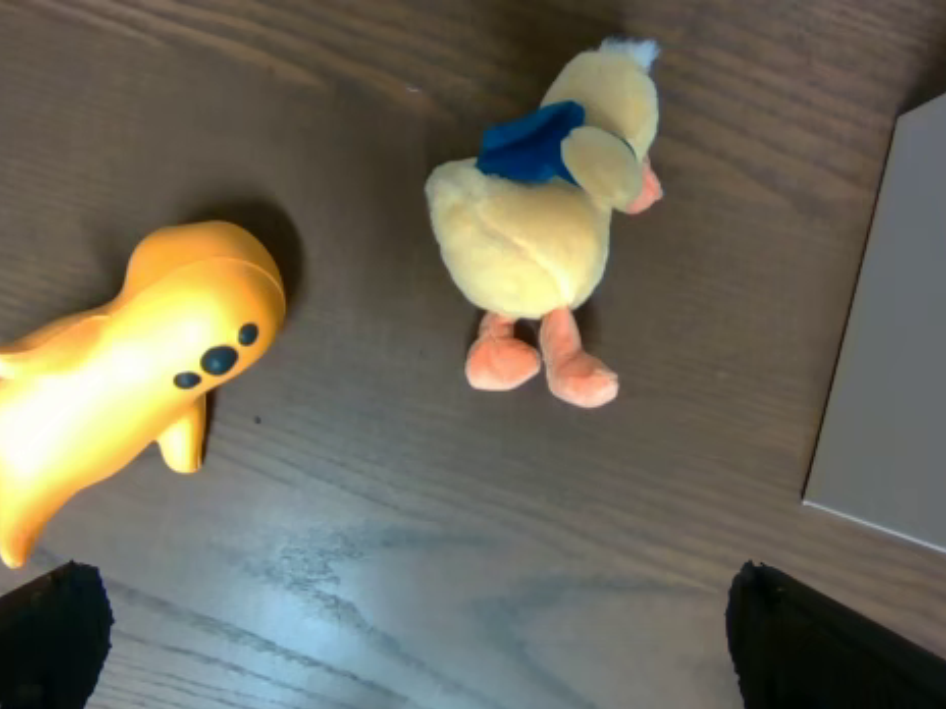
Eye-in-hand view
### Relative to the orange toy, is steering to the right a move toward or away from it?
away from

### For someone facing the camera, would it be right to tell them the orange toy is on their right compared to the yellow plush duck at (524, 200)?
yes

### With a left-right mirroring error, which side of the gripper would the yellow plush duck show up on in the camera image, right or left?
left

